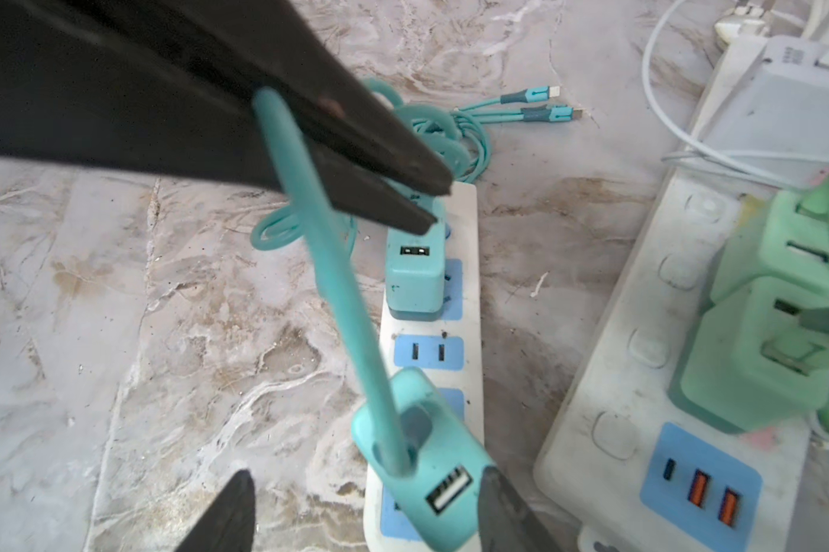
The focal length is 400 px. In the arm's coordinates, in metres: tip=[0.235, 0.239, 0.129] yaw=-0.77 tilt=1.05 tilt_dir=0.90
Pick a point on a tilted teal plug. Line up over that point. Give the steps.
Tilted teal plug: at (452, 462)
Spot straight below the gripper: (400, 512)
Offset right in the image ≈ 0.021 m
Offset up in the image ≈ 0.006 m
Image right, in the arm's axes = (cos(yaw), sin(yaw)) = (cos(-0.77), sin(-0.77)) = (0.718, -0.696)
Image up, in the arm's axes = (-sin(yaw), cos(yaw)) = (0.696, 0.718)
Move = offset right × image right + offset up × image up = 0.021 × (0.718, -0.696) + 0.006 × (0.696, 0.718) = (0.019, -0.010) m
New position = tip + move = (0.235, 0.239) + (0.019, -0.010) = (0.254, 0.229) m
Length of the move = √(0.019² + (-0.010)²) = 0.021 m
Already lined up (within 0.02 m)? 0.021 ≥ 0.02, so no
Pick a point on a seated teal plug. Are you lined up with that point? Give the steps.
Seated teal plug: at (414, 279)
Spot straight below the gripper: (400, 512)
Offset right in the image ≈ 0.013 m
Offset up in the image ≈ 0.078 m
Image right, in the arm's axes = (cos(yaw), sin(yaw)) = (cos(-0.77), sin(-0.77)) = (0.718, -0.696)
Image up, in the arm's axes = (-sin(yaw), cos(yaw)) = (0.696, 0.718)
Move = offset right × image right + offset up × image up = 0.013 × (0.718, -0.696) + 0.078 × (0.696, 0.718) = (0.064, 0.047) m
New position = tip + move = (0.235, 0.239) + (0.064, 0.047) = (0.299, 0.286) m
Length of the move = √(0.064² + 0.047²) = 0.079 m
Lined up (within 0.02 m)? 0.079 ≥ 0.02, so no
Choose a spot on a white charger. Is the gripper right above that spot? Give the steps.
White charger: at (796, 106)
Spot straight below the gripper: (400, 512)
Offset right in the image ≈ 0.187 m
Offset up in the image ≈ 0.144 m
Image right, in the arm's axes = (cos(yaw), sin(yaw)) = (cos(-0.77), sin(-0.77)) = (0.718, -0.696)
Image up, in the arm's axes = (-sin(yaw), cos(yaw)) = (0.696, 0.718)
Move = offset right × image right + offset up × image up = 0.187 × (0.718, -0.696) + 0.144 × (0.696, 0.718) = (0.234, -0.027) m
New position = tip + move = (0.235, 0.239) + (0.234, -0.027) = (0.469, 0.212) m
Length of the move = √(0.234² + (-0.027)²) = 0.236 m
Lined up (within 0.02 m)? 0.236 ≥ 0.02, so no
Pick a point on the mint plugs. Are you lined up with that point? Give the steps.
Mint plugs: at (753, 365)
Spot straight below the gripper: (400, 512)
Offset right in the image ≈ 0.119 m
Offset up in the image ≈ 0.036 m
Image right, in the arm's axes = (cos(yaw), sin(yaw)) = (cos(-0.77), sin(-0.77)) = (0.718, -0.696)
Image up, in the arm's axes = (-sin(yaw), cos(yaw)) = (0.696, 0.718)
Move = offset right × image right + offset up × image up = 0.119 × (0.718, -0.696) + 0.036 × (0.696, 0.718) = (0.110, -0.057) m
New position = tip + move = (0.235, 0.239) + (0.110, -0.057) = (0.345, 0.182) m
Length of the move = √(0.110² + (-0.057)²) = 0.124 m
Lined up (within 0.02 m)? 0.124 ≥ 0.02, so no
